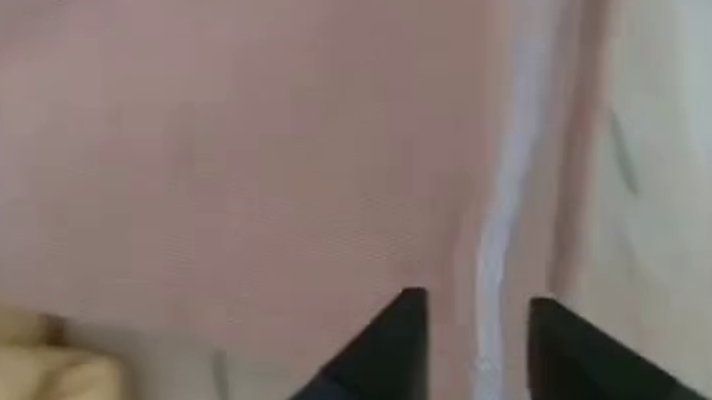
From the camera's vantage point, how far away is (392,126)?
0.172m

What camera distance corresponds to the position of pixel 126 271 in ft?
0.595

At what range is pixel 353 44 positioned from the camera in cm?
17.4

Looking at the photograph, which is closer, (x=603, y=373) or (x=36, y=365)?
(x=603, y=373)

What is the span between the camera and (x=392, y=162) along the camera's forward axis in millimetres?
172

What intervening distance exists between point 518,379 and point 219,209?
0.092 meters

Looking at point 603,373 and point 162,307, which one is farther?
point 162,307

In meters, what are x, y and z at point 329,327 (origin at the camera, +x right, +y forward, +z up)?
(-0.007, 0.175, -0.034)

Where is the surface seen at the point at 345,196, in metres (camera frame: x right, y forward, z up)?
(-0.003, 0.174, 0.001)

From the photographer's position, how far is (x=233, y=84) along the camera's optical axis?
179 mm

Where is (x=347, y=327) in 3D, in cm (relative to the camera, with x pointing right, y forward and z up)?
(-0.2, 17.5, -3.4)

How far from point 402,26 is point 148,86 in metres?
0.071

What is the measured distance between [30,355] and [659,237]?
0.547 ft

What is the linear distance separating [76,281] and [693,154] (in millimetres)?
170

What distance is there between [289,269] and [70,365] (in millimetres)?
61

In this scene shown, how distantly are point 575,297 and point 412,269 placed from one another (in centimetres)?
4.4

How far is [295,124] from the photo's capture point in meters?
0.176

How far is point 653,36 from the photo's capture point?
0.540ft

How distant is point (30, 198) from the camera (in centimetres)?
18.6

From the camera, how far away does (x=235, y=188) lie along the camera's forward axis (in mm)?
178
